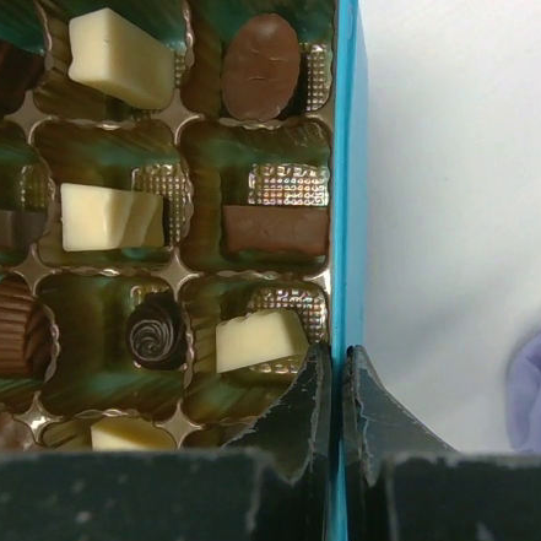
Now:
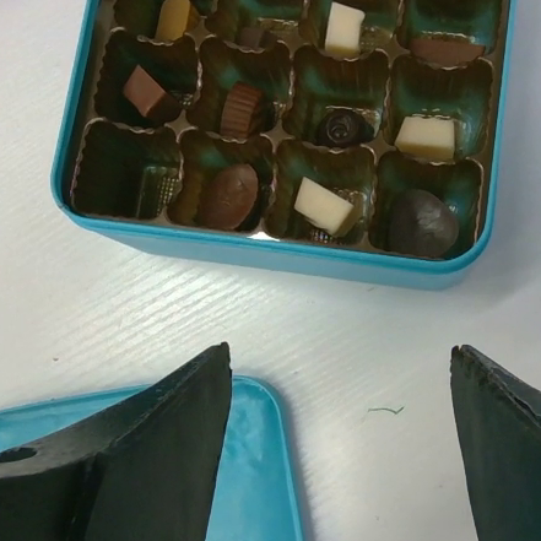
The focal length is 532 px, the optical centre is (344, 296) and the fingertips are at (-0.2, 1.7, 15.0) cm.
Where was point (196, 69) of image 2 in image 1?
out of view
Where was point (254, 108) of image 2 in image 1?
[27, 324]
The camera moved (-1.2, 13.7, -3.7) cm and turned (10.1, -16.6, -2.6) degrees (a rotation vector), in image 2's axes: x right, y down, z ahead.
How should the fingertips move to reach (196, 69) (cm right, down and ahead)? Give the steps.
Same point in image 1: out of view, so can't triangulate
Estimated depth ≈ 23.9 cm
Right of the camera = (x − centre x) × depth / focal length = (196 − 344) × 23.9 / 532 = -6.6 cm
Down from the camera = (y − centre y) × depth / focal length = (69 − 296) × 23.9 / 532 = -10.2 cm
From the fingertips = (right, down, depth) − fingertips = (-6.6, -10.2, 23.9) − (-0.2, 1.7, 15.0) = (-6.4, -11.9, 8.9) cm
Between the fingers? no
